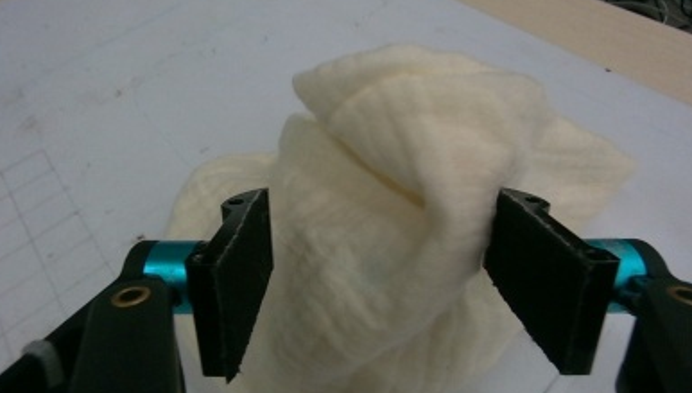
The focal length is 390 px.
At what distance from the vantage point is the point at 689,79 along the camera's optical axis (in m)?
0.21

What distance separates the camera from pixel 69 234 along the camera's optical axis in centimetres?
18.6

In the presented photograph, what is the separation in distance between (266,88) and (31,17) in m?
0.23

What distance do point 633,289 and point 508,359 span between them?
7.3cm

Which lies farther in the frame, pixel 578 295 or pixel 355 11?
pixel 355 11

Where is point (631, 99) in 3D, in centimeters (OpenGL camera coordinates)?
(14.8, 5.0, -20.4)

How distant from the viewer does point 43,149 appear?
0.22 m

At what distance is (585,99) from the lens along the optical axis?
0.21m

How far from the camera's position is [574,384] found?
5.29 inches

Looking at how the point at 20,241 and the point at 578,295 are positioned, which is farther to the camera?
the point at 20,241

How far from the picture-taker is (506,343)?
13.2cm

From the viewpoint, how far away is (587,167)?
178 mm

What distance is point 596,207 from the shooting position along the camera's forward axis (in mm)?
171

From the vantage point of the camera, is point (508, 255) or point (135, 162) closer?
point (508, 255)

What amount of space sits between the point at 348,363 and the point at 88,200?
162 millimetres

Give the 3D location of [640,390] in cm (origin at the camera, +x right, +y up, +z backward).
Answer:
(4.7, -3.1, -6.3)

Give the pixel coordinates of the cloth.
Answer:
(389, 257)

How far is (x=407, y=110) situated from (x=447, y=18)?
164mm
